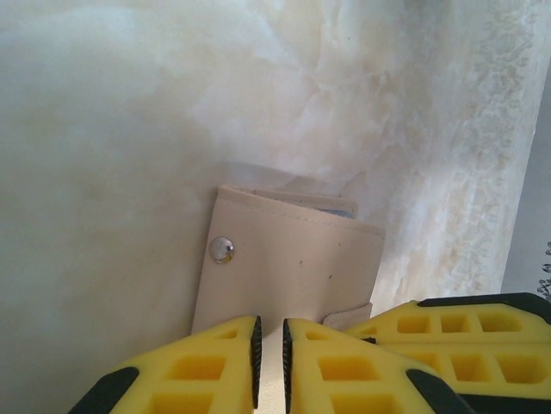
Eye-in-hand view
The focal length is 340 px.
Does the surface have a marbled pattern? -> Yes, it has a pale, marbled pattern.
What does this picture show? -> It shows a gripper with yellow fingers close to a beige, wallet-like item on a marbled surface.
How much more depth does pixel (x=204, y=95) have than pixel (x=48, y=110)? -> 23 millimetres
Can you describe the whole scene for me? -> A beige, wallet-like item with a shiny round snap lies on a pale, marbled surface. Yellow and black gripper fingers reach in from the bottom of the view, close to the item. A grey area is visible beyond the surface's edge on the right.
